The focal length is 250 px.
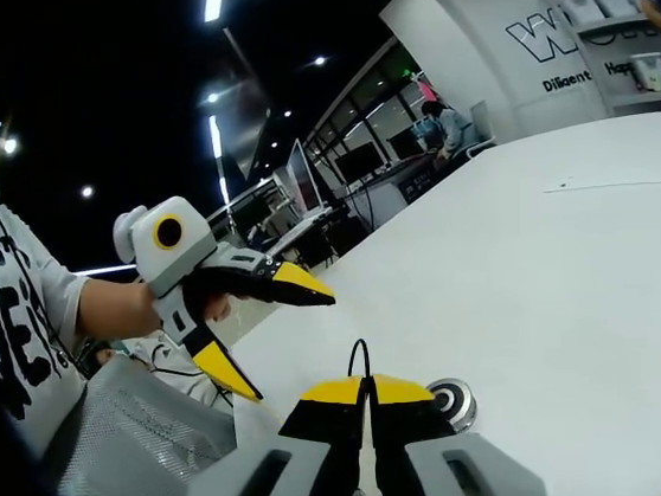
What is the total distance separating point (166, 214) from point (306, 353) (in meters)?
0.25

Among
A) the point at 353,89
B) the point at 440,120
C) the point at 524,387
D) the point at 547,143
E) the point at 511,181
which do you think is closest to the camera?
the point at 524,387

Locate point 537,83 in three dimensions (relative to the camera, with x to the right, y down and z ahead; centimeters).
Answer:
(159.5, -137.9, 115.6)

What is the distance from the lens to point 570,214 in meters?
0.21

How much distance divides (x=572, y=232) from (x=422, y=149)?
2.38 meters

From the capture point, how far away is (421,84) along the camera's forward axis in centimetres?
184.2

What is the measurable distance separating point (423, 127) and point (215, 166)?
10.618ft

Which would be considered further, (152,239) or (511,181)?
(511,181)

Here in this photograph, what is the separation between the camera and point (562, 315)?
12.8cm

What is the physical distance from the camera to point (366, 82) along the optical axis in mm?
3151

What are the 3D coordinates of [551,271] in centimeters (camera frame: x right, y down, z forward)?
(21.1, 2.1, 17.2)

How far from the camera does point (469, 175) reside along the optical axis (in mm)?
649

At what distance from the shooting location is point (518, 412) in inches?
3.81

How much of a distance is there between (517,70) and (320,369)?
2.39 meters

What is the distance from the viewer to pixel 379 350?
0.25 meters

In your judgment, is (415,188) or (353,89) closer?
(415,188)

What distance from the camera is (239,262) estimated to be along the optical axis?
7.97 inches

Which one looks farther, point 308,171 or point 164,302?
point 308,171

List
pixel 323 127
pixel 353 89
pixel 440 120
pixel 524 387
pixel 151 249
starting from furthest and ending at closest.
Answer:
pixel 323 127, pixel 353 89, pixel 440 120, pixel 151 249, pixel 524 387

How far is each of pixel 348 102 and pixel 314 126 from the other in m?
0.92

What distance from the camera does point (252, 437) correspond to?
21.6cm

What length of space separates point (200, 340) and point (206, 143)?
146.35 inches

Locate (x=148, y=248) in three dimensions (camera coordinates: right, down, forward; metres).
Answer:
(-0.145, -0.002, 0.161)
